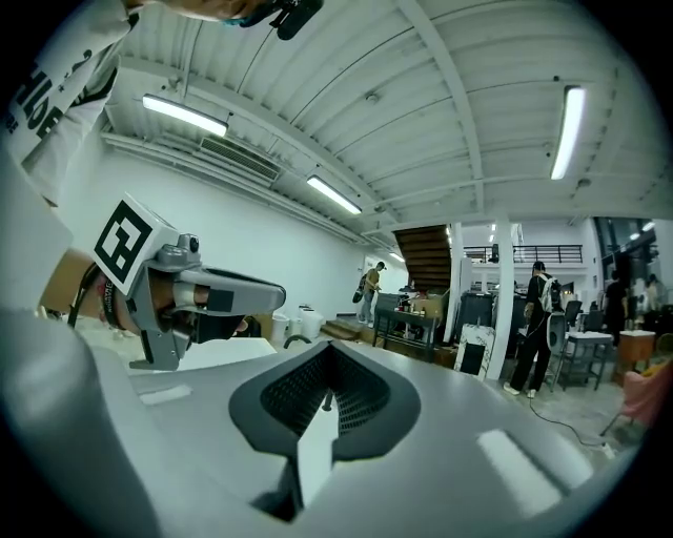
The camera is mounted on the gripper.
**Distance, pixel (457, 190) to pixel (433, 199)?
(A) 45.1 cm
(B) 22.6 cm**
(A) 45.1 cm

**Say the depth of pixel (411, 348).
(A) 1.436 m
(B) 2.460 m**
(B) 2.460 m

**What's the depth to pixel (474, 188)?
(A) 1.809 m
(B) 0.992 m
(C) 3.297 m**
(A) 1.809 m

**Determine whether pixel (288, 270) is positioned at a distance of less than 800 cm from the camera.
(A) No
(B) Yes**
(B) Yes

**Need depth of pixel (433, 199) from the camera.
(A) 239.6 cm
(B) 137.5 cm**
(A) 239.6 cm

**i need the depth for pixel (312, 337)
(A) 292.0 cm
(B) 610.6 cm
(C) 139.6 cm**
(A) 292.0 cm

